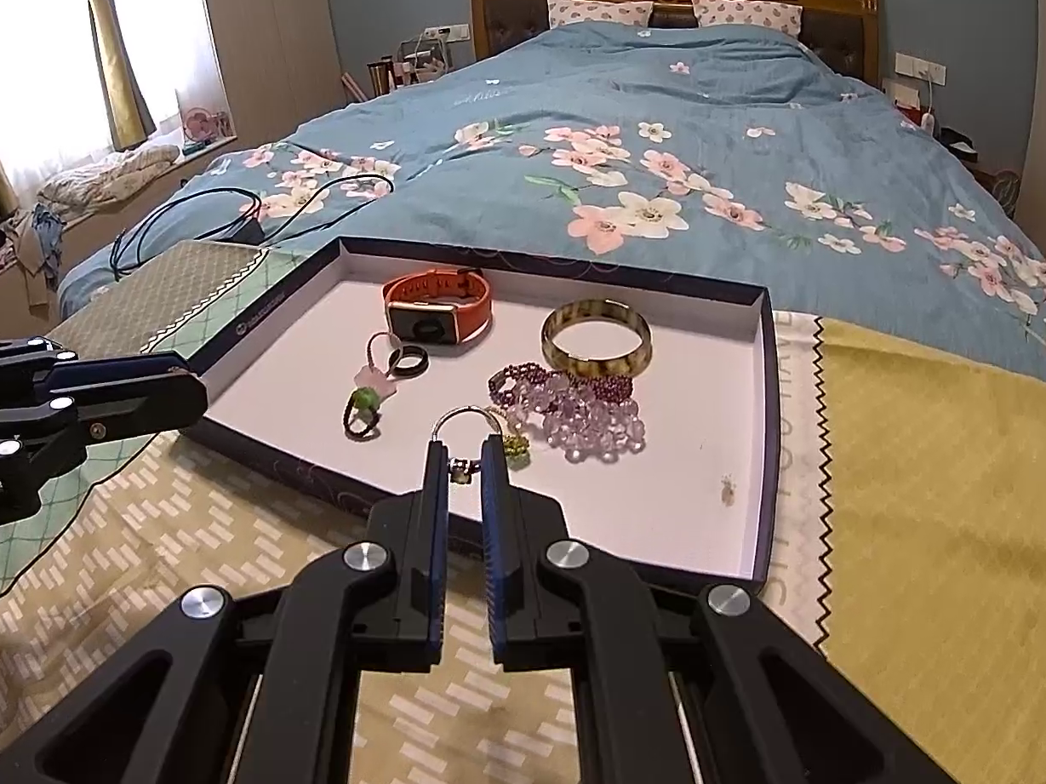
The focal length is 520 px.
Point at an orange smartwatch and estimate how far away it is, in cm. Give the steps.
Pixel: (421, 312)
Edges: (385, 307), (491, 307)
Apparent span = 491 - 385 = 106 px
True span ≈ 6.2 cm
Depth = focal length · true span / apparent span = 520 · 6.2 / 106 = 30.4 cm
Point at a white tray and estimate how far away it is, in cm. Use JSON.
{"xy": [686, 505], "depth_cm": 19.5}
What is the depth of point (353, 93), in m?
2.733
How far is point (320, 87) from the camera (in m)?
2.644
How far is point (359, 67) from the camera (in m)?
2.686
